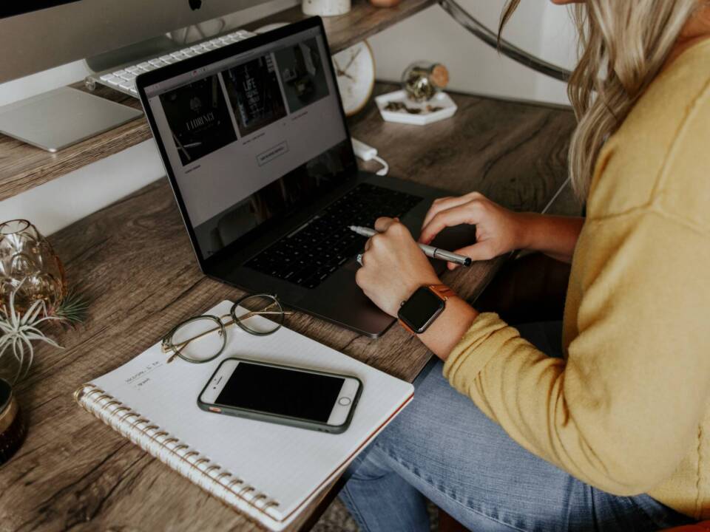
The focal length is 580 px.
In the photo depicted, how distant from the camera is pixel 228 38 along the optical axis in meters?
1.03

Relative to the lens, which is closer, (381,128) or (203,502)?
(203,502)

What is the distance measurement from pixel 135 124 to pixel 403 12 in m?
0.73

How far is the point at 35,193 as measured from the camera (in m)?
1.04

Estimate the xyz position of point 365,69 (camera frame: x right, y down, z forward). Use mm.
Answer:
(27, -493, 1444)

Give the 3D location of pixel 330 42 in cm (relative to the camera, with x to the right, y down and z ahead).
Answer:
(-5, -44, 114)

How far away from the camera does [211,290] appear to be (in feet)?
2.87

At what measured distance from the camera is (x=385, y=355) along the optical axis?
735 millimetres

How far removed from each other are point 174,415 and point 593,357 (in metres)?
0.45

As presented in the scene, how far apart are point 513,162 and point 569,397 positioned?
0.71 meters

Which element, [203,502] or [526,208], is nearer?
[203,502]

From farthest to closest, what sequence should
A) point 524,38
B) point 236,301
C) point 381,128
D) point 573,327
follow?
point 524,38
point 381,128
point 236,301
point 573,327

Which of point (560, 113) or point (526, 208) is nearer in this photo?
point (526, 208)

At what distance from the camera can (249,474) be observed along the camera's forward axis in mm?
575

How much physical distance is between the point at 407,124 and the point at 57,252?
2.70 ft

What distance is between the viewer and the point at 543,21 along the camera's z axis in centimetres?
175

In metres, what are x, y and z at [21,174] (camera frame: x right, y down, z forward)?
(-0.42, -0.11, 0.72)

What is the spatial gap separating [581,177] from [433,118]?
2.11 feet

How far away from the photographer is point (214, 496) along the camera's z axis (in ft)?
1.90

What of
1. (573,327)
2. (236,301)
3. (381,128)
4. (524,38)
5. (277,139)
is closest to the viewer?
(573,327)

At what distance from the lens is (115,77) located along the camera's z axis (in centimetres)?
90

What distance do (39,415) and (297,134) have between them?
0.61 metres

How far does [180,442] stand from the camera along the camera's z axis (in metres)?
0.61
